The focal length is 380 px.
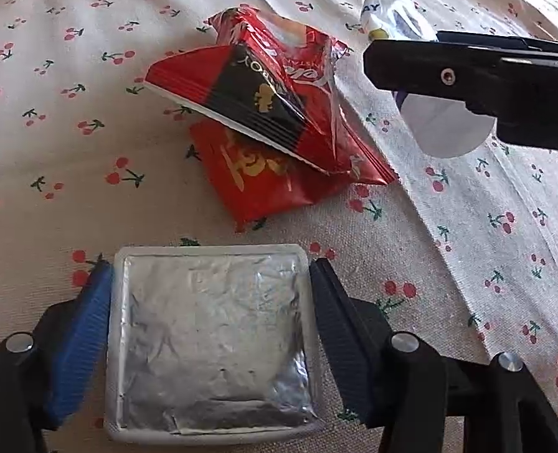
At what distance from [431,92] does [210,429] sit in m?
0.12

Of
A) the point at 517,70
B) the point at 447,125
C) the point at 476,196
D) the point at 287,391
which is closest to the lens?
the point at 517,70

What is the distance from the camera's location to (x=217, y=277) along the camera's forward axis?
0.12 meters

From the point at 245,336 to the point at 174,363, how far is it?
22 millimetres

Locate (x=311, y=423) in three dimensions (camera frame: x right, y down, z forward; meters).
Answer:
(0.011, 0.057, 0.100)

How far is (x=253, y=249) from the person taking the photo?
0.13 metres

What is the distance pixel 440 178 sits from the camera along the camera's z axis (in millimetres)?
171

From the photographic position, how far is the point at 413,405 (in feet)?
0.21

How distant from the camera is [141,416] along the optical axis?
9.3 centimetres

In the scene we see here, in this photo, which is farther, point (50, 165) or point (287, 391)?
point (50, 165)

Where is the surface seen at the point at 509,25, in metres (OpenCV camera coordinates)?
(0.240, -0.183, 0.291)

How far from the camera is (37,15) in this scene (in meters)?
0.19

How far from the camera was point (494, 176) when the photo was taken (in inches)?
7.03

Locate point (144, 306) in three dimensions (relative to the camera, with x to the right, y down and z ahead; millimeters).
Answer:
(-40, 25, 109)

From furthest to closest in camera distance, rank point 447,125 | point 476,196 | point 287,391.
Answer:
point 476,196
point 447,125
point 287,391

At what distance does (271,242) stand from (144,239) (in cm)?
4.6

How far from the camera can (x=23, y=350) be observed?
6.6 cm

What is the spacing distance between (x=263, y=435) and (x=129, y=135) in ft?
0.42

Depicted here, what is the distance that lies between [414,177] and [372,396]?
0.12 m

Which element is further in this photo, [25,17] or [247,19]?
[25,17]

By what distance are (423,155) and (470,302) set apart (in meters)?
0.07

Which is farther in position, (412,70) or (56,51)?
(56,51)

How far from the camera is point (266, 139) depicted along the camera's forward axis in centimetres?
12.6
